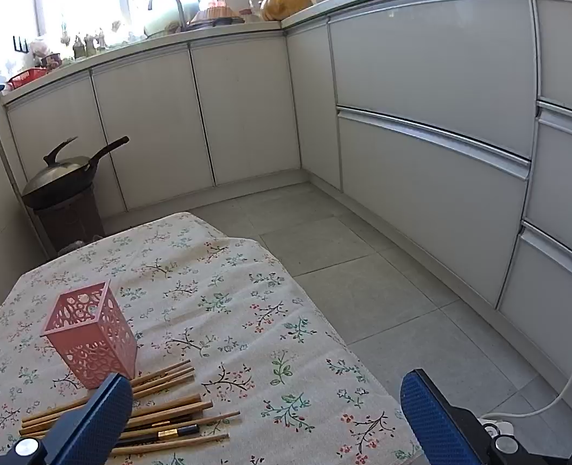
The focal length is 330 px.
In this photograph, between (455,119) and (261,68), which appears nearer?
(455,119)

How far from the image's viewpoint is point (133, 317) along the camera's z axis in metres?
0.432

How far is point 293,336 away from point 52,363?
33.7 cm

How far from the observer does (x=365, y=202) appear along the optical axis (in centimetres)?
107.5

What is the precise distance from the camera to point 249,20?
4.874ft

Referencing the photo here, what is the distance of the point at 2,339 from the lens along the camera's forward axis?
0.401 meters

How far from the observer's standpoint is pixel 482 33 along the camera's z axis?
0.452 m

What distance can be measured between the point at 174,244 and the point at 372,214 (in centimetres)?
71.7

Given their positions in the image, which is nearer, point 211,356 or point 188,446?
point 188,446

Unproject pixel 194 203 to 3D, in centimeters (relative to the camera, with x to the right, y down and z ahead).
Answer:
(-40.4, -13.5, 145.4)

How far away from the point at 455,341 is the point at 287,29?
1.280 metres

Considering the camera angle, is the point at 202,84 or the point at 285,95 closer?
the point at 202,84

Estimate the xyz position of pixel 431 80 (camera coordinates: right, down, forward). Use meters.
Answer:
(0.315, -0.342, 0.630)

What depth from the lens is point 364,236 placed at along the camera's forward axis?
109.3cm

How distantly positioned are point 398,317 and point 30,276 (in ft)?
2.802

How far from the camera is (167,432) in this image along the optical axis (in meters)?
0.263

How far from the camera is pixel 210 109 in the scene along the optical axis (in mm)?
1294

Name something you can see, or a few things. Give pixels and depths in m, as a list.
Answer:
- holder [91, 340]: 0.287 m
- cloth [252, 375]: 0.328 m
